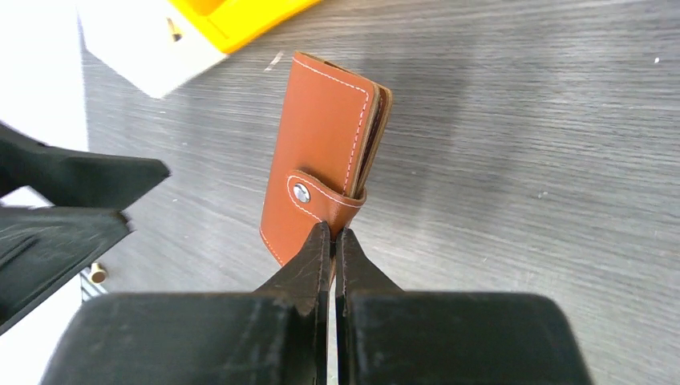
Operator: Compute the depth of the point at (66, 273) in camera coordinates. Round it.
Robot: about 6 in
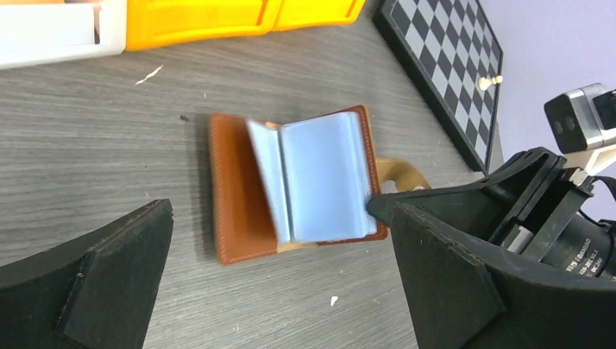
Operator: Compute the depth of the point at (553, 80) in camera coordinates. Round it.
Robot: about 27 in
